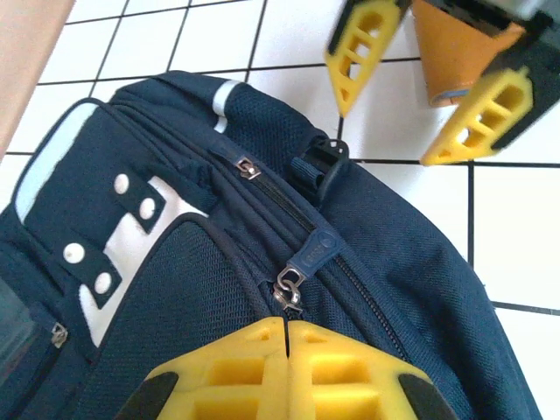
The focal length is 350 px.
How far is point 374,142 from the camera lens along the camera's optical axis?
0.28 metres

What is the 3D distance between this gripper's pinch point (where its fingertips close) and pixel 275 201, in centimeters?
9.4

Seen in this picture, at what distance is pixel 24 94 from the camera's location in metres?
0.45

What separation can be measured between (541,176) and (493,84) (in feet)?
0.39

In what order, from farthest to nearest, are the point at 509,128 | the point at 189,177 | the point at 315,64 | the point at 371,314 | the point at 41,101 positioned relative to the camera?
the point at 41,101 > the point at 315,64 > the point at 189,177 > the point at 509,128 > the point at 371,314

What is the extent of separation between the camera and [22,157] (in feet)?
1.31

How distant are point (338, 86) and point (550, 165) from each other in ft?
0.55

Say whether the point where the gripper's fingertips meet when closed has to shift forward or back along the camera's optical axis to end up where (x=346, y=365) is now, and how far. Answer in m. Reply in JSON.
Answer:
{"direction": "back", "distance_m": 0.022}

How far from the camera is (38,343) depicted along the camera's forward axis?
23.4 cm

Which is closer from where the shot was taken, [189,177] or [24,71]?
[189,177]

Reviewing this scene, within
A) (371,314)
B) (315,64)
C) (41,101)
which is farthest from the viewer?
(41,101)

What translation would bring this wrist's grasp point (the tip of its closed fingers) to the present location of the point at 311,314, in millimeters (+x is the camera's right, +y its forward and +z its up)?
(13, 56, -10)

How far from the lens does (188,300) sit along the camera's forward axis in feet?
0.50

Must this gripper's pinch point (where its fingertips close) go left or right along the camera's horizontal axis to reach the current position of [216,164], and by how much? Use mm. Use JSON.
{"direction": "left", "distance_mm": 38}

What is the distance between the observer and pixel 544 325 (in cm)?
20.8

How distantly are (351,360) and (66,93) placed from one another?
47.6 cm

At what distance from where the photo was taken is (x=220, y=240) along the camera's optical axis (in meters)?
0.16

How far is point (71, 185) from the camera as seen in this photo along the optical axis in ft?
0.84

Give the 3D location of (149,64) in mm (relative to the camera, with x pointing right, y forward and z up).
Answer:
(-148, 394, 169)

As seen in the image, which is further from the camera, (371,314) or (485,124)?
(485,124)

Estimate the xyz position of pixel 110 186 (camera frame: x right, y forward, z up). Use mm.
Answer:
(-119, 245, 18)

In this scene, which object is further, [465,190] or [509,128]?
[465,190]

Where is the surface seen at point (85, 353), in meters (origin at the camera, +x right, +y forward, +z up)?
(-0.121, 0.215, -0.088)

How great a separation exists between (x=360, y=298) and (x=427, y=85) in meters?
0.21

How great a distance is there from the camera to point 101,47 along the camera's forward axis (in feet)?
1.41

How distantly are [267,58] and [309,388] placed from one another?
1.118ft

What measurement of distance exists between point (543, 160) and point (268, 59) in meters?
0.25
